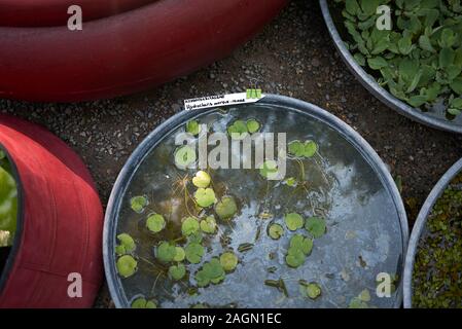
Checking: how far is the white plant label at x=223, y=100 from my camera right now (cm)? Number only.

130.6

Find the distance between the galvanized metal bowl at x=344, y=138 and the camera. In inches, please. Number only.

51.4

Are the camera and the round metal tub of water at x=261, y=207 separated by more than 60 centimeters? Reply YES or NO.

YES.

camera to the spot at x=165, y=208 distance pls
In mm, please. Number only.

1297

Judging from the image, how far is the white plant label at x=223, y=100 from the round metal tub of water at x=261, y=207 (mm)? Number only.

187

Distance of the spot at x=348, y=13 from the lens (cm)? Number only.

134.2

